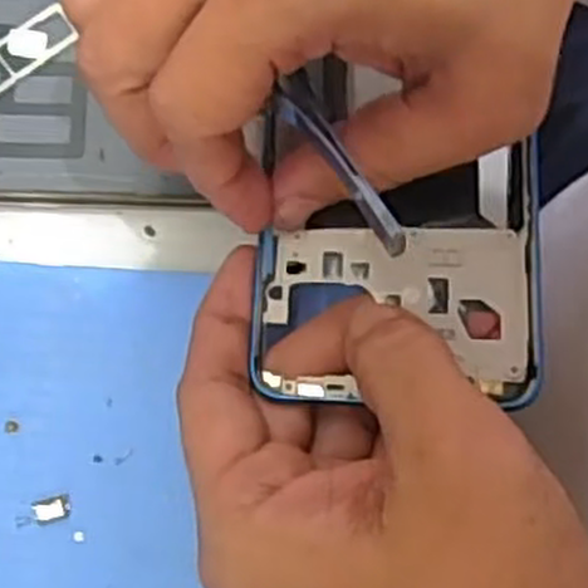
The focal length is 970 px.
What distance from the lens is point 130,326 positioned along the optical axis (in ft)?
0.97

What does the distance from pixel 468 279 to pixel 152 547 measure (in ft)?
0.39

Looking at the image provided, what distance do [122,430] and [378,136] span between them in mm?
117

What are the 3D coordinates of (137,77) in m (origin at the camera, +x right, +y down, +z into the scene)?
(-0.039, -0.054, 0.239)

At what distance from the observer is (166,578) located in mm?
285

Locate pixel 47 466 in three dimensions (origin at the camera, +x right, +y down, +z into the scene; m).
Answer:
(-0.074, 0.052, 0.288)

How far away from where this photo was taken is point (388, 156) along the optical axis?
9.79 inches

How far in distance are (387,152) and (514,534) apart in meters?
0.10

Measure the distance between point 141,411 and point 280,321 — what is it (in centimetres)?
5.5

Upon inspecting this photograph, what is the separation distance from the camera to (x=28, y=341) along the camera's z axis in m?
0.29

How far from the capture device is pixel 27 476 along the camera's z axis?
0.29 m

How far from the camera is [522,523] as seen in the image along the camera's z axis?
206 millimetres

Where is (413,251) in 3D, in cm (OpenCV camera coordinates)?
(3.2, -1.2, 27.1)

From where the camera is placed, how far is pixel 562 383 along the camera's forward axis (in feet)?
1.09

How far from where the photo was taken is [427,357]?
0.736 feet

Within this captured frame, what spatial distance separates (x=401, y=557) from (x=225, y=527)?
4.1cm

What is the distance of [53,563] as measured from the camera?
0.28 meters
